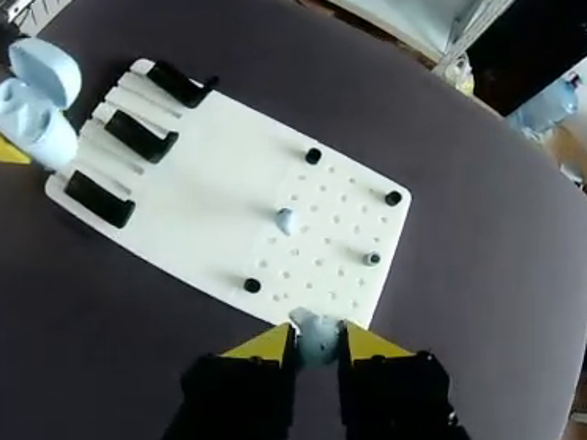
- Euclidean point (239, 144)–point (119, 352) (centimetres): 19.9
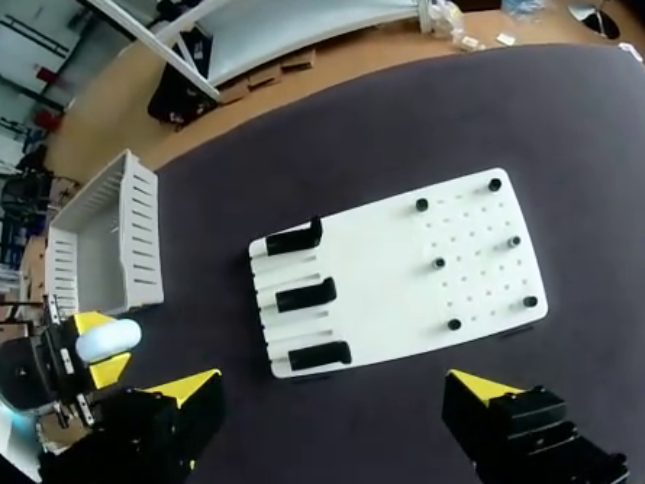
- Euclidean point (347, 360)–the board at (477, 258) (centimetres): 15.7
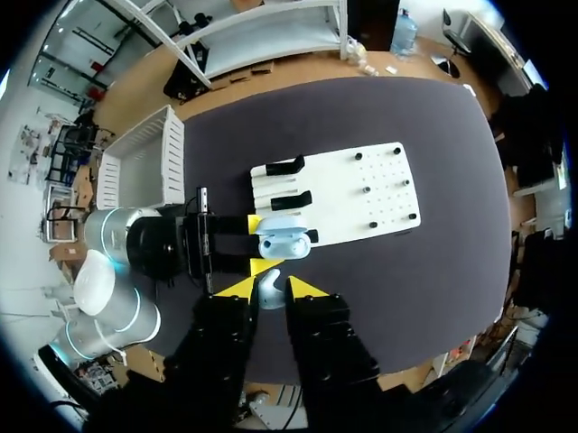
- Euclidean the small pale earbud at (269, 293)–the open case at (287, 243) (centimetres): 8.0
